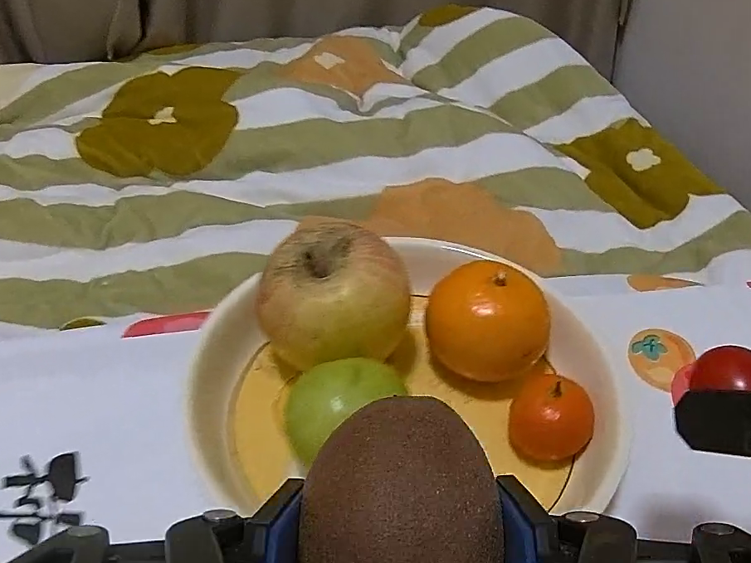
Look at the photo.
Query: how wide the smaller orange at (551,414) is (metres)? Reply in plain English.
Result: Measured across, the smaller orange at (551,414) comes to 0.038 metres.
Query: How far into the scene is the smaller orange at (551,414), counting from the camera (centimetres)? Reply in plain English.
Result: Along the camera's viewing axis, the smaller orange at (551,414) is 26.1 centimetres out.
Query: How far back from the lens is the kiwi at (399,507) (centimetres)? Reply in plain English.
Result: From the lens, the kiwi at (399,507) is about 12.3 centimetres away.
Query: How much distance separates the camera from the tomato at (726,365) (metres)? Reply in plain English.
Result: The tomato at (726,365) is at a depth of 0.170 metres.
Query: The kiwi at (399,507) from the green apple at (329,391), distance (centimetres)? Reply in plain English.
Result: The estimated distance from the green apple at (329,391) to the kiwi at (399,507) is 11.9 centimetres.
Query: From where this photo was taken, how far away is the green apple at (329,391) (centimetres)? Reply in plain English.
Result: The green apple at (329,391) appears at a camera distance of 23.8 centimetres.
